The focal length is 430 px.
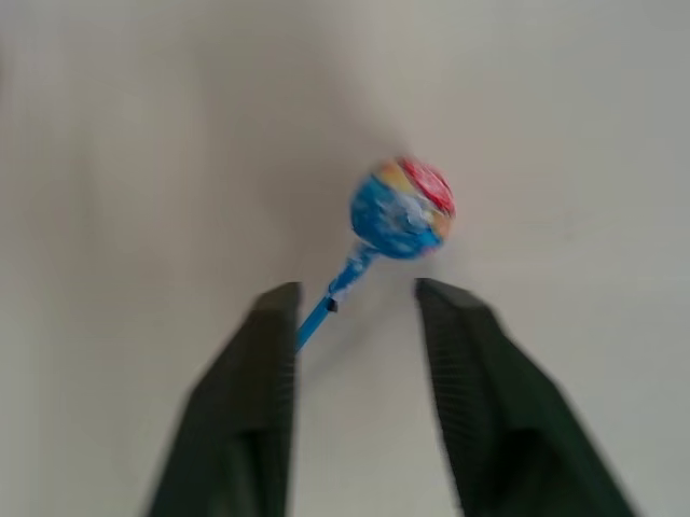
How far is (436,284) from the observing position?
9.4 centimetres

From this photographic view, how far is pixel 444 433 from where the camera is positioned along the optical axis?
0.265ft

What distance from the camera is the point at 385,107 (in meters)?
0.135

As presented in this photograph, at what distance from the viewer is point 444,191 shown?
0.115m

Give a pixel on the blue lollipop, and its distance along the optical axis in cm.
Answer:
(403, 208), 11.0 cm

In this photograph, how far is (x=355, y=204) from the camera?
4.52 inches

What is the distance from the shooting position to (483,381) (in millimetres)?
65

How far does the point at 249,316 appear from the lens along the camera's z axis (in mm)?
79

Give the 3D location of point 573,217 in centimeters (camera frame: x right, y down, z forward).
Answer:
(6.6, -1.1, 11.7)

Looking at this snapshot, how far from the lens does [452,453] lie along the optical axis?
0.076 metres
